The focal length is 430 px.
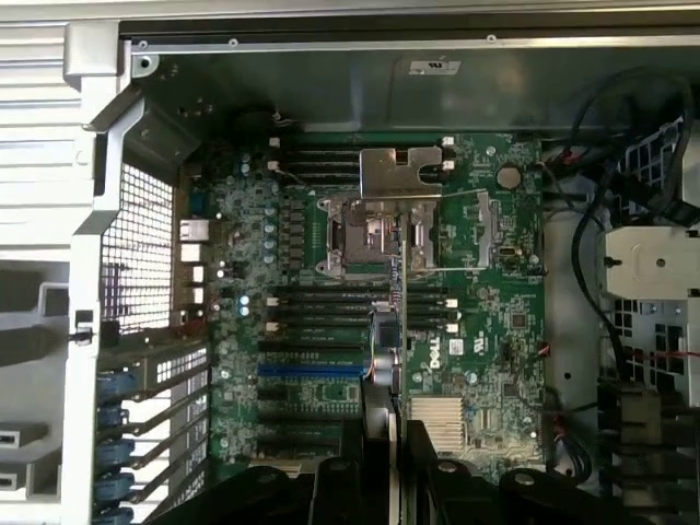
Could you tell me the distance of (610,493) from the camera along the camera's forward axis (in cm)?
30.3

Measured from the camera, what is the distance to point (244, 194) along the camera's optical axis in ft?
1.245

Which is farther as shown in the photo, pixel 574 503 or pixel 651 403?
pixel 651 403

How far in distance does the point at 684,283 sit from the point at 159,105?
0.360 m

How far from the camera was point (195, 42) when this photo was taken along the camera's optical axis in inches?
9.22

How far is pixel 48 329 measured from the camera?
40.0 cm

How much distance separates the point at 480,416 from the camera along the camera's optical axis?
36.1 cm

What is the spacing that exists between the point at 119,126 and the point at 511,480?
0.859ft

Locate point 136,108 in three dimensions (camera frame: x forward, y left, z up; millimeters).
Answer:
(248, 124, 92)

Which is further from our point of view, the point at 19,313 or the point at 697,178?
the point at 19,313

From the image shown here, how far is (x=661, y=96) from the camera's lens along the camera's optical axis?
29.0 centimetres

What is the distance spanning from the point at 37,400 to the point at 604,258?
496mm

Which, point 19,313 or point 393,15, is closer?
point 393,15

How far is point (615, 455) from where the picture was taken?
295 mm

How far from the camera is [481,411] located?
14.22 inches

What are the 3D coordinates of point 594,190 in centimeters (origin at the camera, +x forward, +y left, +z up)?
(37.1, -21.3, 6.7)

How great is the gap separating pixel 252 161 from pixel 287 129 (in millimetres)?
42

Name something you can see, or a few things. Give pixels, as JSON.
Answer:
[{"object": "CPU socket", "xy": [378, 234]}]
